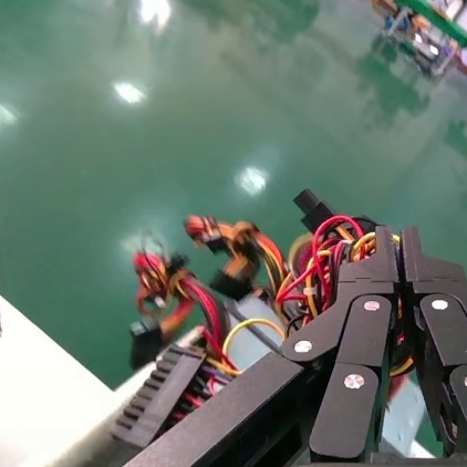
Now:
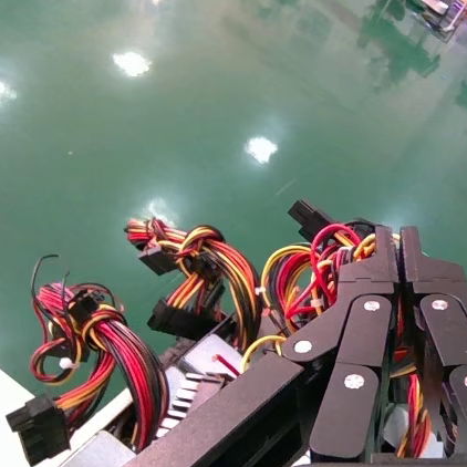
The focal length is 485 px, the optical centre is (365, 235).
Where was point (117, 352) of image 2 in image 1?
[196, 298]
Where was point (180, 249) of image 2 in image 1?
[231, 236]
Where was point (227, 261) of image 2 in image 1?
[264, 247]
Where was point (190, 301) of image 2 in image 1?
[239, 273]
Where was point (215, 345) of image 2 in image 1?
[254, 305]
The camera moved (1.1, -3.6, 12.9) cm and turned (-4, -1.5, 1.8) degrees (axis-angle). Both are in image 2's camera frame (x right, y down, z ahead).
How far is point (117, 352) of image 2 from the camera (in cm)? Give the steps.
Match in image 1: (196, 298)
Lens distortion: small
With the camera's turn undone = (196, 298) rotated by (4, 1.5, -1.8) degrees = (213, 268)
Shift in x = 213 - 117 = 96 px
Pixels from centre = 213 - 365 = -152 px
Depth = (focal length * move right - pixels from centre * move ahead) / shift = (485 * 1.1 - (-152) * 12.9) / 96 = (533.5 - (-1960.8)) / 96 = 2494.3 / 96 = 26.0 cm
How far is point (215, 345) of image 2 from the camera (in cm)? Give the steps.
Match in image 1: (254, 305)
Lens distortion: small
With the camera's turn undone = (254, 305) rotated by (4, 1.5, -1.8) degrees = (270, 274)
Shift in y = 274 - 345 = -71 px
Pixels from centre = 274 - 235 = 39 px
Depth = (focal length * move down - pixels from centre * move ahead) / shift = (485 * (-3.6) - 39 * 12.9) / (-71) = (-1746 - 503.1) / (-71) = -2249.1 / (-71) = 31.7 cm
